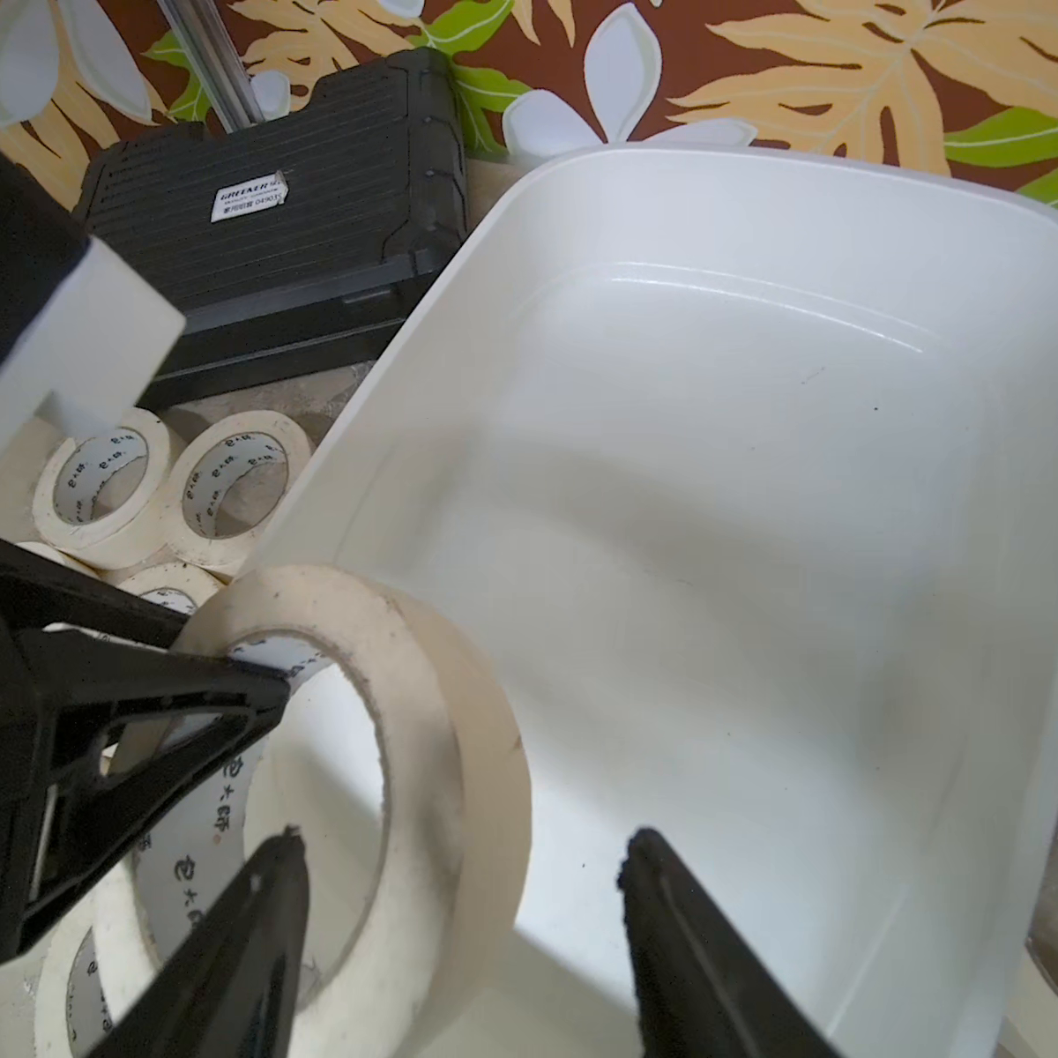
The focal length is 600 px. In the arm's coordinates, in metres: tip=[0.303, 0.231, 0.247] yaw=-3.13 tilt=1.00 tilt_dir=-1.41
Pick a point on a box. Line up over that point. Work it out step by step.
Box: at (758, 457)
Where the gripper would land: (496, 874)
Error right in the picture ~ 0.136 m
Error up in the picture ~ 0.215 m
Picture right, in the arm's axes = (cos(yaw), sin(yaw)) = (cos(-3.13), sin(-3.13)) = (-1.000, -0.012)
Picture up, in the arm's axes = (-sin(yaw), cos(yaw)) = (0.012, -1.000)
Move = error right * picture right + error up * picture up = 0.136 * (-1.000, -0.012) + 0.215 * (0.012, -1.000) = (-0.133, -0.217) m
Goal = tip + move = (0.303, 0.231) + (-0.133, -0.217) = (0.170, 0.014) m
Distance to move = sqrt((-0.133)**2 + (-0.217)**2) = 0.255 m
Lined up already (within 0.02 m)? 0.255 >= 0.02, so no
